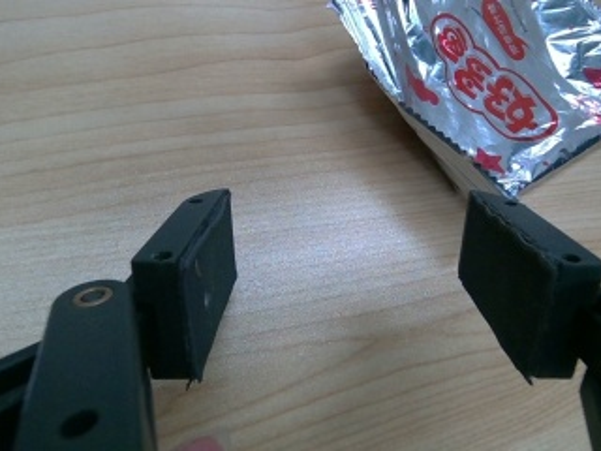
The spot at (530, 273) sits 7.5 cm from the camera.
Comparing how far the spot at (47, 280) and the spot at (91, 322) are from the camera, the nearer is the spot at (91, 322).
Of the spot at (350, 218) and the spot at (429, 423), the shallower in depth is the spot at (429, 423).
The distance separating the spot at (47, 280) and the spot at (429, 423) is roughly 10.9 cm.
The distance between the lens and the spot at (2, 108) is 12.5 cm.
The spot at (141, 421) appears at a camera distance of 4.8 cm.
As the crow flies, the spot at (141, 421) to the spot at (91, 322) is 2.2 cm.
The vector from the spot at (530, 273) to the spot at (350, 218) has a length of 6.6 cm.
